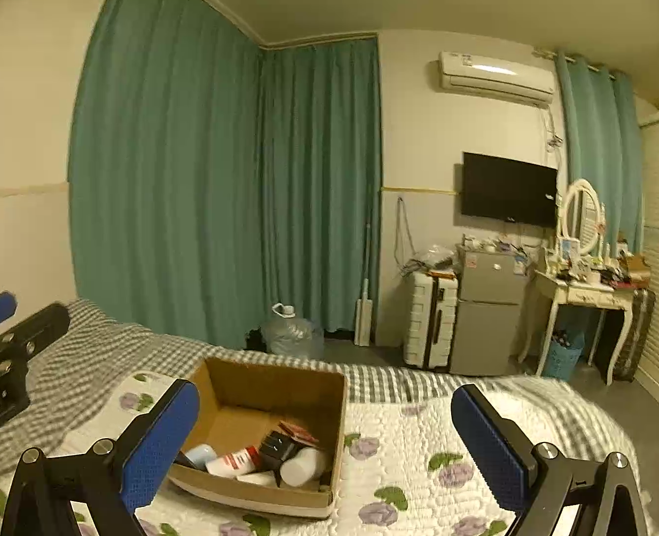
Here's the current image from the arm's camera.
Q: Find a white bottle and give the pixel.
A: (302, 466)
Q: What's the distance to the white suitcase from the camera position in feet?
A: Somewhere near 5.5 ft.
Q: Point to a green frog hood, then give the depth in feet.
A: There isn't a green frog hood in this view.
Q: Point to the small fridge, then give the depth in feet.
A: (489, 310), 5.3 ft
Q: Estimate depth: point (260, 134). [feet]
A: 7.2 ft, roughly.
